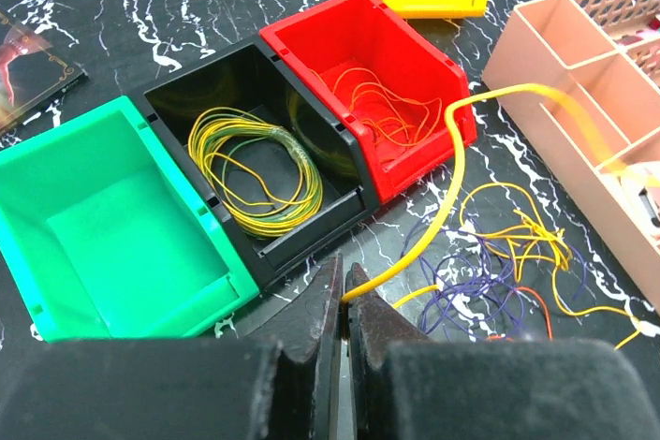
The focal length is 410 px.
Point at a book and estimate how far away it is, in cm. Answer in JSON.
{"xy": [16, 75], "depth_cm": 40.4}
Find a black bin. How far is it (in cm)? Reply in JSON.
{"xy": [242, 78], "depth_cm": 37.2}
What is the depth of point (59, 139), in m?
0.29
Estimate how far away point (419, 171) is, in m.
0.36
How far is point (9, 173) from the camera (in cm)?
28.6
